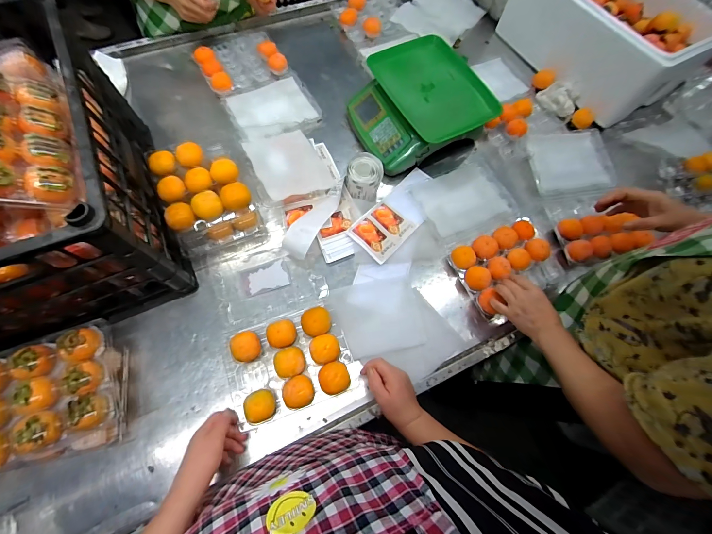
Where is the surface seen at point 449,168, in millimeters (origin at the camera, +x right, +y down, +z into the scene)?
(237, -251, 782)

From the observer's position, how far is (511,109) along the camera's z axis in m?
0.83

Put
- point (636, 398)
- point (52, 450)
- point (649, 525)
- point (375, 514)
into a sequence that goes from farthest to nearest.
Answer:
point (649, 525)
point (52, 450)
point (636, 398)
point (375, 514)

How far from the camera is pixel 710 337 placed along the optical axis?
1.082 ft

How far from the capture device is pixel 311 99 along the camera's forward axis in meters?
0.82

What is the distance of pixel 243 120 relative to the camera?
0.78m

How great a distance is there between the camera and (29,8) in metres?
0.51

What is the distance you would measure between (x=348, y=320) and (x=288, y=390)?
0.573 ft

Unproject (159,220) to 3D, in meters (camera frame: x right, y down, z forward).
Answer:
(-0.381, -0.090, 0.596)

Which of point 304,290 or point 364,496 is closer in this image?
point 364,496

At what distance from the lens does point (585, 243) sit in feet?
2.31

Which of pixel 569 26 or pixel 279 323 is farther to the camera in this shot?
pixel 569 26

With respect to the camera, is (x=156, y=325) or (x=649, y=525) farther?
(x=649, y=525)

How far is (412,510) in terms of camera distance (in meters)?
0.24

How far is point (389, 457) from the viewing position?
0.980ft

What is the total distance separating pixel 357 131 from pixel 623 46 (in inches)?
25.49

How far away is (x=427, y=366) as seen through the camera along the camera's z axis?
0.61 metres

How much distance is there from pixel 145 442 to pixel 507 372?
724 mm

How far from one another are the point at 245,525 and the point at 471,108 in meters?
0.80

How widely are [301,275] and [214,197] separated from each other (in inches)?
9.04

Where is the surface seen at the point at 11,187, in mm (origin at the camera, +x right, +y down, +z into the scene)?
(-425, -98, 379)

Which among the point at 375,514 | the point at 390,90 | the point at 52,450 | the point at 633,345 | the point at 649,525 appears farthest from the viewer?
the point at 649,525

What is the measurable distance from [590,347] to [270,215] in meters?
0.67
